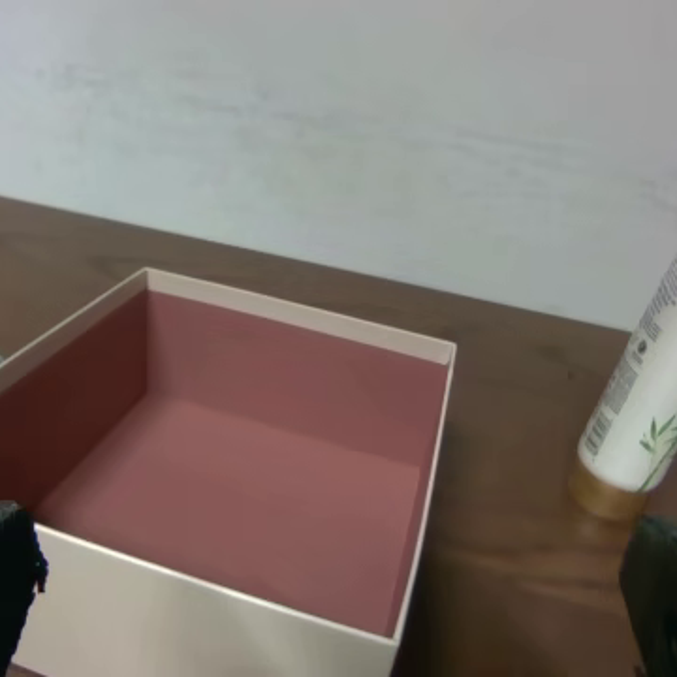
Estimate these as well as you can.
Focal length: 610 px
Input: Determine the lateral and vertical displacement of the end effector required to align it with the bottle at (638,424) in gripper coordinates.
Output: 16.8 cm right / 10.7 cm down
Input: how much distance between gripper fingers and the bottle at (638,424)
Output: 28.6 cm
